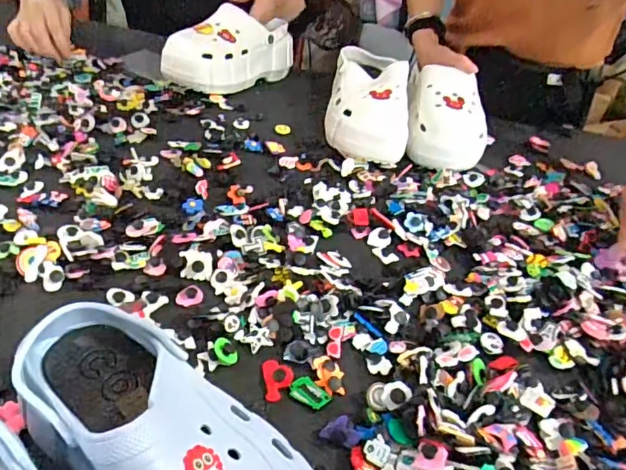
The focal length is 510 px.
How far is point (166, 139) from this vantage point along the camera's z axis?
2.249 feet

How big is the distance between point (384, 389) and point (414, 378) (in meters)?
0.026

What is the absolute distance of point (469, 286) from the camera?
0.541m

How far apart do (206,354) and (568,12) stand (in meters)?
0.705

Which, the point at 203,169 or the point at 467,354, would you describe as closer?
the point at 467,354

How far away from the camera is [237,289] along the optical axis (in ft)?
1.579

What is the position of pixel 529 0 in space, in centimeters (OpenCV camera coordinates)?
(31.8, -34.5, 75.5)

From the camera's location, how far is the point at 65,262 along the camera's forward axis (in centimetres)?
47.8

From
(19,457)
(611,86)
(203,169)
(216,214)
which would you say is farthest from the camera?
(611,86)

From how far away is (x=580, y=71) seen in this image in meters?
0.860

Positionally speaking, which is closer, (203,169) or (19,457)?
(19,457)

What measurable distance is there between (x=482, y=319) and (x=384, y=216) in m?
0.160

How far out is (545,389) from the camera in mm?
449

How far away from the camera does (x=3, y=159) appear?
591mm

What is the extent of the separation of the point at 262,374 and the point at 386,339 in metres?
0.118

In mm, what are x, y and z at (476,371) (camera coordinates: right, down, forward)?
(142, 118, 445)

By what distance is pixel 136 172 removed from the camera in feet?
1.996

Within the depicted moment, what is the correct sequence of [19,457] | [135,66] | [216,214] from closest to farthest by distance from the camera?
1. [19,457]
2. [216,214]
3. [135,66]

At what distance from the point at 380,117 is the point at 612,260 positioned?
336 mm

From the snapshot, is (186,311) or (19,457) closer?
(19,457)

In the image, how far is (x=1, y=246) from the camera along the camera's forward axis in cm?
48.8

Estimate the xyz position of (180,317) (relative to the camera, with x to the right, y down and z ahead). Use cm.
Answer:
(-12.1, 7.5, 45.5)

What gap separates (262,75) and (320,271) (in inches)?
19.11
